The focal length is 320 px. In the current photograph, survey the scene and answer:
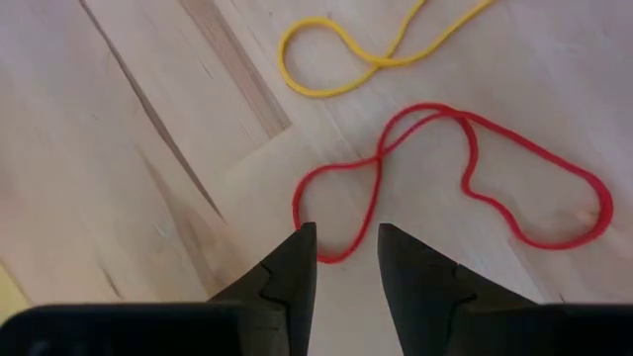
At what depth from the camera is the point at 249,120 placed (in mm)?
125

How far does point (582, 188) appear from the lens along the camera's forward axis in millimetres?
115

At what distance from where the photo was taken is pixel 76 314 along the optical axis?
0.034 meters

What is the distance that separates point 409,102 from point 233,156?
0.232ft

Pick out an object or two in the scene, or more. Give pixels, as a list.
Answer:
- red rubber band [466, 184]

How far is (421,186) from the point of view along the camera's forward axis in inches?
4.73

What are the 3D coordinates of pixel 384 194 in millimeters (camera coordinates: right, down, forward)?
(25, 5, 122)

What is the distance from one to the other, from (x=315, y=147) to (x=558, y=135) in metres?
0.089

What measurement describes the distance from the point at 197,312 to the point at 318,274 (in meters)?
0.094

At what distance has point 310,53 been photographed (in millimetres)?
122

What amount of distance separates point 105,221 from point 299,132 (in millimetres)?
89

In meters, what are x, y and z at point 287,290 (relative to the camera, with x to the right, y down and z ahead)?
(-0.006, 0.021, 0.062)

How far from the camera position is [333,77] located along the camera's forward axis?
122 mm

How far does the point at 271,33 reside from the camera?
12.3 cm

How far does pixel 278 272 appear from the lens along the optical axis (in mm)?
70
